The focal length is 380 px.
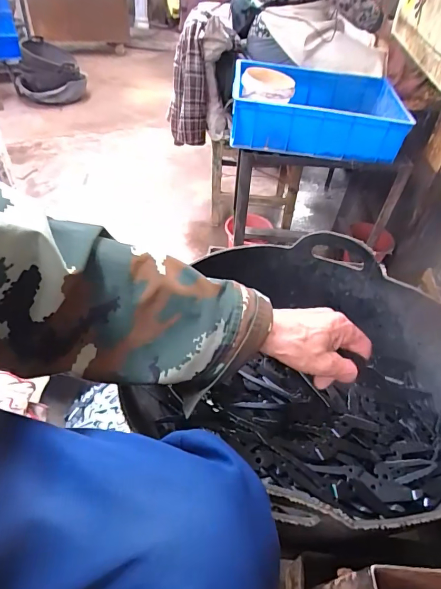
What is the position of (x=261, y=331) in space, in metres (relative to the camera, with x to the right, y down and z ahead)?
(0.039, 0.035, 0.363)

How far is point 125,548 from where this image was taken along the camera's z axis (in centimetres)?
20.7

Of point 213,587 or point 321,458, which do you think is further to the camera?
point 321,458

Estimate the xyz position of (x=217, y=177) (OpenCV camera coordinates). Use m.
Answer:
(-0.013, -0.553, 1.780)

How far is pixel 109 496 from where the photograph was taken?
22.6 cm

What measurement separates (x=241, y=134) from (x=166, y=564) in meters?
1.155

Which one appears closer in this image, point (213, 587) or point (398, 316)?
point (213, 587)

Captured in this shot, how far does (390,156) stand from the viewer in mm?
1144

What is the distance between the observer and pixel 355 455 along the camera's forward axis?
416 mm

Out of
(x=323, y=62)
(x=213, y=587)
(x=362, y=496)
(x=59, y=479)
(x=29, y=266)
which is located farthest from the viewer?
(x=323, y=62)

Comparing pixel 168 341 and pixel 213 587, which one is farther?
pixel 168 341

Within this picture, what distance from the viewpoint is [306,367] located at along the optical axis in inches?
14.90

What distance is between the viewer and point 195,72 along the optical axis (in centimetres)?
140.6

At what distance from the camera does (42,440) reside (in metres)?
0.262

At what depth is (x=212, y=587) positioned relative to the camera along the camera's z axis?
19.9 centimetres

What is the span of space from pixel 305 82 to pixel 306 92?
0.032 meters

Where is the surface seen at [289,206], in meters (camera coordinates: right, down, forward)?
(0.341, -0.435, 1.853)

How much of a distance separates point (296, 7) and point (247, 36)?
197 mm

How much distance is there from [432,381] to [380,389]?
0.172 metres

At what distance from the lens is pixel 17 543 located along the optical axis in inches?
8.67

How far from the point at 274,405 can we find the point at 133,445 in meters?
0.236

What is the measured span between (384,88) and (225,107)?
0.626 m

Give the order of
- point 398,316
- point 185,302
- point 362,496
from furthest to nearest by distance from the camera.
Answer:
point 398,316 → point 362,496 → point 185,302
